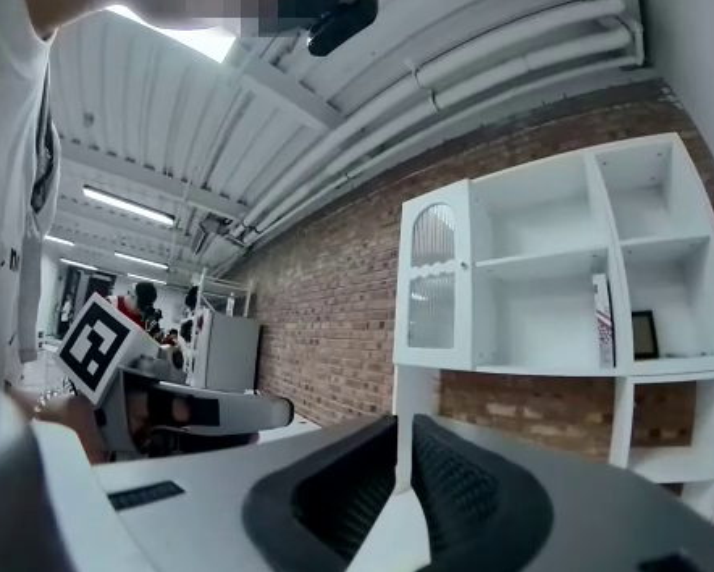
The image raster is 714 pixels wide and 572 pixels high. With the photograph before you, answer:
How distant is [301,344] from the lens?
191.7cm

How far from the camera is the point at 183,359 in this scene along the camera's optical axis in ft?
8.79

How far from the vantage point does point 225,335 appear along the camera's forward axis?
2.29 meters

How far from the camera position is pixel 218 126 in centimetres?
182.4

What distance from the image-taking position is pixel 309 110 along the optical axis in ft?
4.67

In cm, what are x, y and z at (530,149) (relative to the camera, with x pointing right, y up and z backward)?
(77.3, 65.4, -86.6)

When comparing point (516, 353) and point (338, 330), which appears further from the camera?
point (338, 330)

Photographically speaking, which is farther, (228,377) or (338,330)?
(228,377)

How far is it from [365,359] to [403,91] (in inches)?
55.79

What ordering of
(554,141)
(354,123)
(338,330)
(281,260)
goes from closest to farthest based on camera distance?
(554,141), (354,123), (338,330), (281,260)

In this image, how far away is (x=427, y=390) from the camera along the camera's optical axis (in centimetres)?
90.6

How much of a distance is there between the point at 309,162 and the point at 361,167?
364 millimetres

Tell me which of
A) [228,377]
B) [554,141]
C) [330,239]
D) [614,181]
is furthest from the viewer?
[228,377]

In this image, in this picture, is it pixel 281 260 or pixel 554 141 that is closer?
pixel 554 141

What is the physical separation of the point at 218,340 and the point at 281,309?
69.0 cm

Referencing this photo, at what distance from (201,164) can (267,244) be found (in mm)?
1231

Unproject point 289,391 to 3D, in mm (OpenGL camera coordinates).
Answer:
(-571, -858, -1920)

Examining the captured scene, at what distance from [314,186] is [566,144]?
169.9 centimetres

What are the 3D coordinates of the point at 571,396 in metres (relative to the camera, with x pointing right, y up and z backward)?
(0.691, -0.371, -0.565)

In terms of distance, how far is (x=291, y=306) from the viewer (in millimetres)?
2192

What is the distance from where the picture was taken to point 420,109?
3.532ft

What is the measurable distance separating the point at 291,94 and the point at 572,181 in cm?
161.4

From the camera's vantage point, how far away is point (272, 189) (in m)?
2.04
